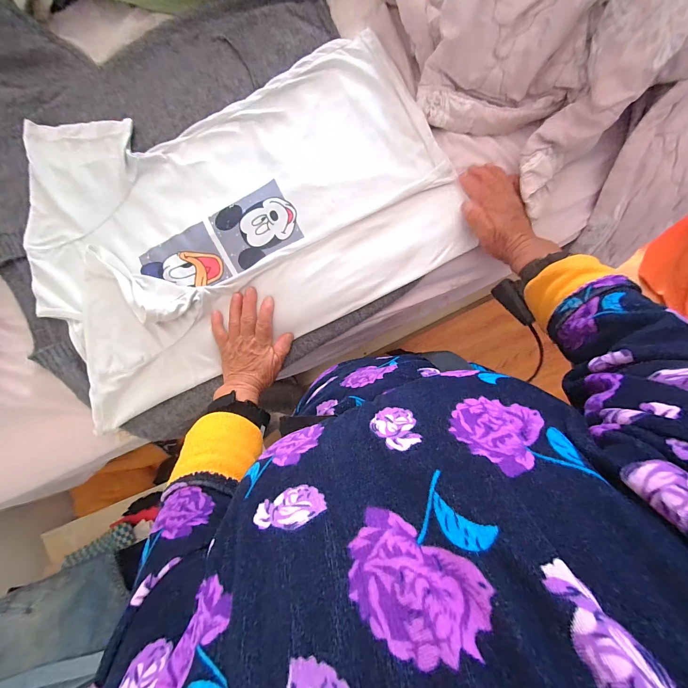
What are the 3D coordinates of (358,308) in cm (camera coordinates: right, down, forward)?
(2.2, -5.4, 45.6)

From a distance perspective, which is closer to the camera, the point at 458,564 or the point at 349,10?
the point at 458,564

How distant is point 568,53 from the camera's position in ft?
1.235

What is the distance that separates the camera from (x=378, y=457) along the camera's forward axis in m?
0.186

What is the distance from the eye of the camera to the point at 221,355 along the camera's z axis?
0.457 metres

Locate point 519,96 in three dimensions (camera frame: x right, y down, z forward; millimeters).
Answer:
(235, -332, 405)

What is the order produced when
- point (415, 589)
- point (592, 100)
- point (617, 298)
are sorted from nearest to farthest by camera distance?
point (415, 589)
point (617, 298)
point (592, 100)

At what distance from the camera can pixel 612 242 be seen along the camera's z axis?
0.507 metres

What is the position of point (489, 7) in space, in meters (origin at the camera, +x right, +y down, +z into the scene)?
(0.171, -0.397, 0.356)

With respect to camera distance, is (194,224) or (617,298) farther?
(194,224)

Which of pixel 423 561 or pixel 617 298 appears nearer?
pixel 423 561

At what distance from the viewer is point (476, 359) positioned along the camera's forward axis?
1.125m

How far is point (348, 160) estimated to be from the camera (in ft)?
1.438

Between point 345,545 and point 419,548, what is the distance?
0.037 m

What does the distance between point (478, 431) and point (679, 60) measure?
0.510 m

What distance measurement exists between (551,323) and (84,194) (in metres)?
0.670

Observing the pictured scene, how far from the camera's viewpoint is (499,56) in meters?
0.384

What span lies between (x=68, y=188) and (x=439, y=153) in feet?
1.823

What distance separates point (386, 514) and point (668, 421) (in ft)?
0.538

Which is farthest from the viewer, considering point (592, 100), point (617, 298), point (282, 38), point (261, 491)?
point (282, 38)

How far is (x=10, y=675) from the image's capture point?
0.511m

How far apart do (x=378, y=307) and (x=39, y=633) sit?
2.695 ft

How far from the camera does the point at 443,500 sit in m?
0.147
